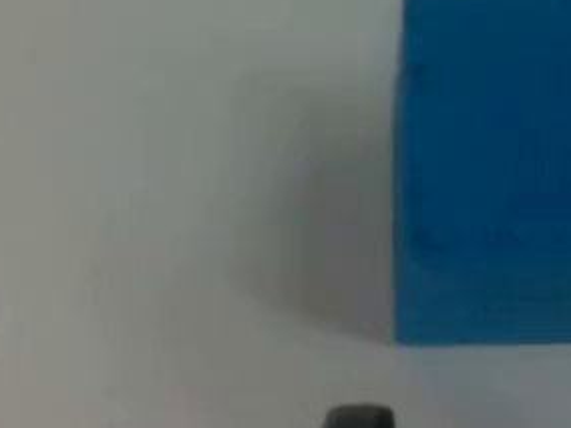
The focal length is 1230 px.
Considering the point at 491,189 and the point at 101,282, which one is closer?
the point at 491,189

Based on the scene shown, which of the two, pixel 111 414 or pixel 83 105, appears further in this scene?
pixel 83 105

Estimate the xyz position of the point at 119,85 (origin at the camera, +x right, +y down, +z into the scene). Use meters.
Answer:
(-0.035, -0.027, 0.267)

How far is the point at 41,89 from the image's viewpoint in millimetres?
268

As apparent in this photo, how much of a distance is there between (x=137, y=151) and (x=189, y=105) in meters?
0.01

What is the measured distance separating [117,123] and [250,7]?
3.9 centimetres

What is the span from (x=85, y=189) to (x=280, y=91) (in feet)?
0.15

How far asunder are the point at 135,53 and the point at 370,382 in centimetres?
9.0

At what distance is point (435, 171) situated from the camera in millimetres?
196

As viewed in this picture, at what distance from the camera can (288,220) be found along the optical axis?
0.823 ft

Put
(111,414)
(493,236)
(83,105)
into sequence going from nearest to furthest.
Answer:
(493,236), (111,414), (83,105)

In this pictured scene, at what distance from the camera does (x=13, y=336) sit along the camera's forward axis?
245 millimetres

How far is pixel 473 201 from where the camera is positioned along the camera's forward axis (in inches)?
7.64

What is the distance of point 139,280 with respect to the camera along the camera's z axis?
9.76 inches

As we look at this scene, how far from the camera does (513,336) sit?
0.23 m

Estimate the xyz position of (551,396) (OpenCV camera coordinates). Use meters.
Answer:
(0.050, 0.035, 0.231)

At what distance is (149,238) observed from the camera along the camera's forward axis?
252 millimetres
